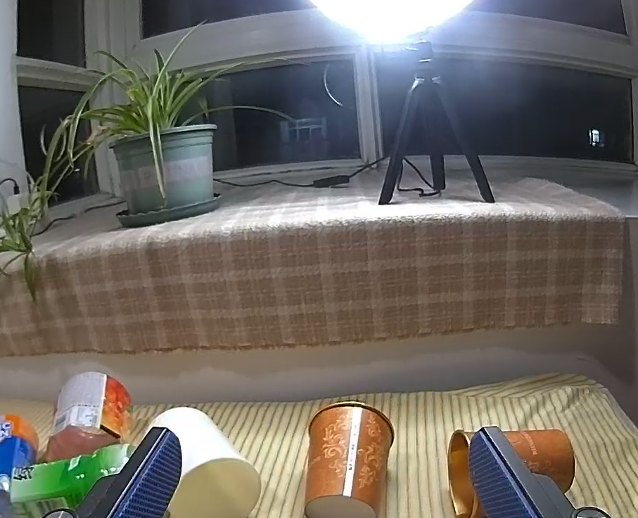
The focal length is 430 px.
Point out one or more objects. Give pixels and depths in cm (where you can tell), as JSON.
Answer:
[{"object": "orange patterned cup", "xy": [349, 467], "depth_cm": 27.4}, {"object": "checked ledge", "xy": [278, 270], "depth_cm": 43.6}, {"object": "white cup", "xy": [211, 479], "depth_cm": 26.9}, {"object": "potted plant", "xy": [165, 169]}]

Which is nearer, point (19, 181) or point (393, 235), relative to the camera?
point (393, 235)

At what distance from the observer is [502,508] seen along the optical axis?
0.080 metres

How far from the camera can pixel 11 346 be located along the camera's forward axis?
480mm

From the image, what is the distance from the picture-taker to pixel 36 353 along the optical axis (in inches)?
18.95

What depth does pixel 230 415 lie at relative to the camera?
43.8 cm

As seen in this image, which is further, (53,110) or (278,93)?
(278,93)

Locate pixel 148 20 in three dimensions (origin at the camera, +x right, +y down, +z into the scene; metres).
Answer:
(-0.490, -0.712, 1.060)

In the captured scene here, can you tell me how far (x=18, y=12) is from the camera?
0.655m

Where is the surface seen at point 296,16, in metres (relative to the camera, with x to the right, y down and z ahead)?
(-0.062, -0.661, 1.041)

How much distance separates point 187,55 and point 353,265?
954 mm

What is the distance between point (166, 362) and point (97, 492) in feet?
1.396

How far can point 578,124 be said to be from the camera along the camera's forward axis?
1108 millimetres

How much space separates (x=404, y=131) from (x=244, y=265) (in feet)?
0.761

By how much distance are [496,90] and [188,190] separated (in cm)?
95.9

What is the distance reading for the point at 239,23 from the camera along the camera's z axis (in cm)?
104.9

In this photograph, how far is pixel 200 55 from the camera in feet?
3.529

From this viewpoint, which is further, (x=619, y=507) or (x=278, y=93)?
(x=278, y=93)
